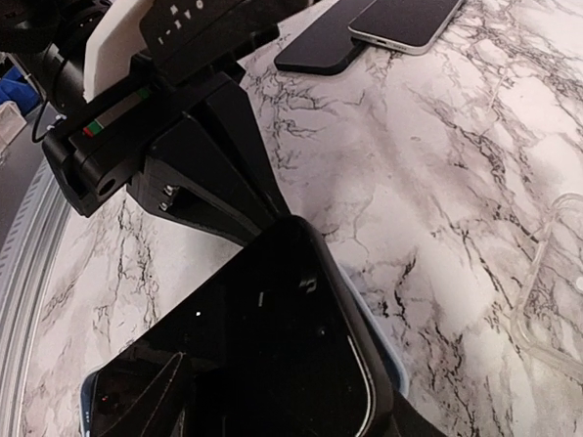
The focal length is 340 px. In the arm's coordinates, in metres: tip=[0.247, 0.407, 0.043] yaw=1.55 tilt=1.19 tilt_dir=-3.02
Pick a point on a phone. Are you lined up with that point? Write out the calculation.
Phone: at (404, 21)
Going straight down, the gripper lands at: (270, 370)
Gap right in the picture ≈ 0.116 m
Gap up in the picture ≈ 0.243 m
Picture right, in the arm's axes = (cos(yaw), sin(yaw)) = (cos(1.55), sin(1.55)) = (0.021, 1.000)
Picture up, in the arm's axes = (-sin(yaw), cos(yaw)) = (-1.000, 0.021)
Move = gap right × picture right + gap up × picture up = 0.116 × (0.021, 1.000) + 0.243 × (-1.000, 0.021) = (-0.241, 0.121) m
Target = tip + move = (0.247, 0.407) + (-0.241, 0.121) = (0.006, 0.528) m
Length of the move = √((-0.241)² + 0.121²) = 0.270 m
Lined up (within 0.02 m)? 0.270 ≥ 0.02, so no
